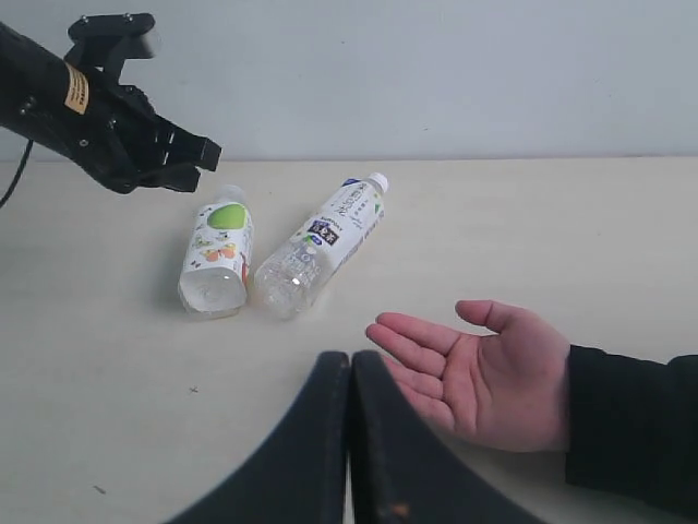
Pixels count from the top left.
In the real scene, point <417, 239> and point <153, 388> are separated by 0.309 m, point to point.
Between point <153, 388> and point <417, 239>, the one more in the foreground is point <153, 388>.
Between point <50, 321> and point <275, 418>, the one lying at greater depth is point <50, 321>.
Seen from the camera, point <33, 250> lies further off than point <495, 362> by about 0.351 m.
